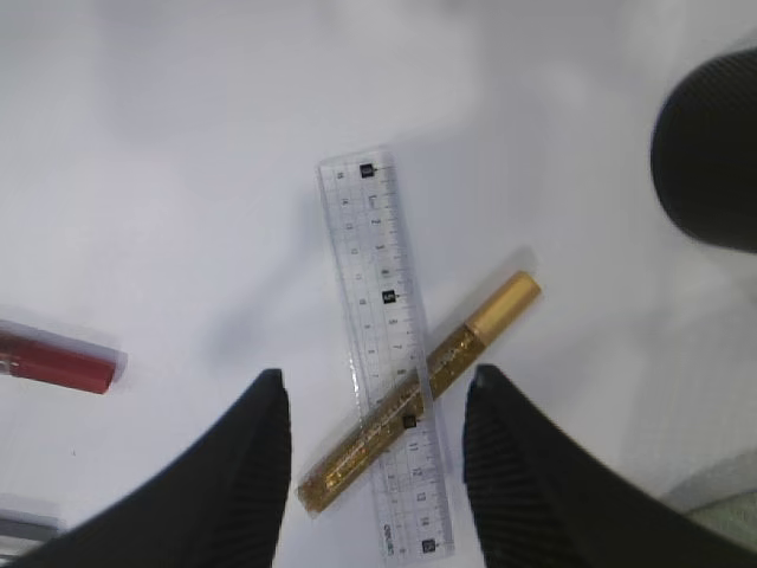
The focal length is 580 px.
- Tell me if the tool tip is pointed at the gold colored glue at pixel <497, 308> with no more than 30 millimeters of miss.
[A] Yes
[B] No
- B
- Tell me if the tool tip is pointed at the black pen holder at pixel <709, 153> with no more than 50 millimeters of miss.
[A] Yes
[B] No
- B
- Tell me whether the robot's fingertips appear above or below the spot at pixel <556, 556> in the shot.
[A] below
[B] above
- B
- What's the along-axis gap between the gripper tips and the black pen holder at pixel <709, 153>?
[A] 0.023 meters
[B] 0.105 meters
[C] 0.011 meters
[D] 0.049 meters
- B
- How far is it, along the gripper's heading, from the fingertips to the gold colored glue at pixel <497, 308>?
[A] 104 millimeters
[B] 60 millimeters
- A
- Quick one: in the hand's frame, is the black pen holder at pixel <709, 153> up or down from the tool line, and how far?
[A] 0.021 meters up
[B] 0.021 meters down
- A
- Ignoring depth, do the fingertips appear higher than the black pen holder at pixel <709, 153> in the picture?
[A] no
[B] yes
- A
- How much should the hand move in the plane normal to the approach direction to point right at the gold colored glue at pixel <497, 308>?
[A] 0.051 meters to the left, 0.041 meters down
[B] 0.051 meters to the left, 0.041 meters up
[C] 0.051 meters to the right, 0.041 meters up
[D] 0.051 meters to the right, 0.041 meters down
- D
